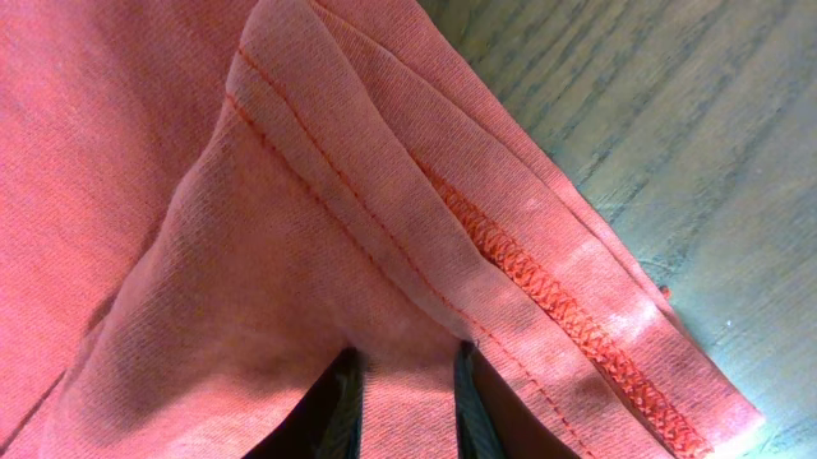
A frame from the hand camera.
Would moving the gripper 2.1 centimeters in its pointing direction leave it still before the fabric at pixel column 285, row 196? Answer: Nope.
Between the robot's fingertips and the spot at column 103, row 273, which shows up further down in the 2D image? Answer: The robot's fingertips.
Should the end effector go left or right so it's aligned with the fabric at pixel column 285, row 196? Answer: Left.
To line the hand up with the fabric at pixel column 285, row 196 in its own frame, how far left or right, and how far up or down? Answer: 2.5 centimeters left, 4.1 centimeters up.
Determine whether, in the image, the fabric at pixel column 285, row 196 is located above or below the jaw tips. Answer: Above.
